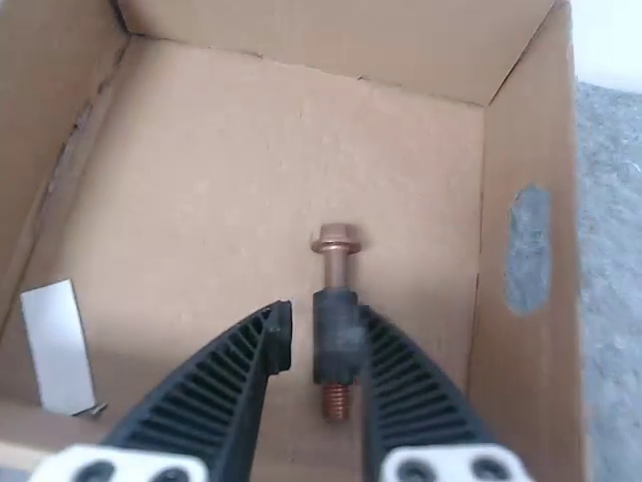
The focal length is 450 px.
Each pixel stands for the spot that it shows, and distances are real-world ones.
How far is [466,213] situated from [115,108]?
0.168m

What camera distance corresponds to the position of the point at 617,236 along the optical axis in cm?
21.8

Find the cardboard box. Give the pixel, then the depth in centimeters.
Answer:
(300, 39), 21.1 centimeters

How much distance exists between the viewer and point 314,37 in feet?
0.684

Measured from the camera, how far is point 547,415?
13.5 centimetres

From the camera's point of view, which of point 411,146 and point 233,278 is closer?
point 233,278

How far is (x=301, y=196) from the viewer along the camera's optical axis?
20.4 cm

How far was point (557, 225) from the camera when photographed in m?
0.152

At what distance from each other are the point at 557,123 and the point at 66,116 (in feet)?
0.628

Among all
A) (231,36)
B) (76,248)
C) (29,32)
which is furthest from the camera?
(231,36)

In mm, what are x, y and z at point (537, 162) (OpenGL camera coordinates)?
(78, 30, -172)

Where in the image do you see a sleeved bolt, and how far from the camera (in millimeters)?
(336, 326), 167 millimeters

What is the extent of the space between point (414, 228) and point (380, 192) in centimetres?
2.3

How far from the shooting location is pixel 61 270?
0.589 feet

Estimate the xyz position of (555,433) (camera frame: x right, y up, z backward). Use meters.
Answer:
(0.064, -0.055, -0.130)

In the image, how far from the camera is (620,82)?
0.253 metres

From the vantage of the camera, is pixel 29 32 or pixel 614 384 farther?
pixel 614 384

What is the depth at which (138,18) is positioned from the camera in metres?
0.210

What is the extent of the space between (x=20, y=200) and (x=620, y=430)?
0.256 m
